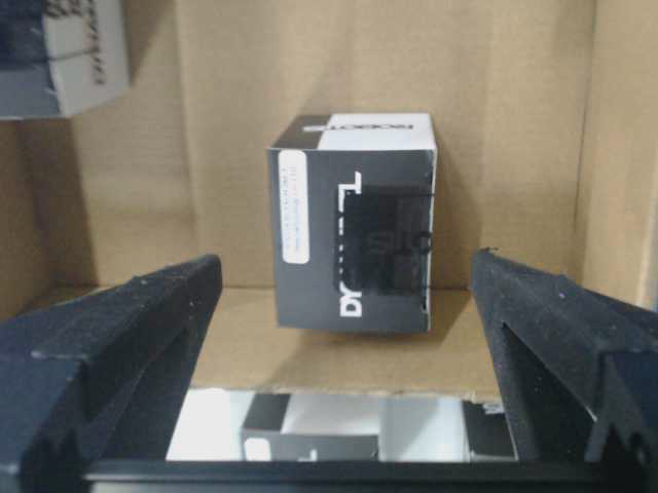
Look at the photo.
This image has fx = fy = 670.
For the box at (355,222), the width is 2 in.
From the viewpoint of this photo, the box at (355,222) is 8 in away.
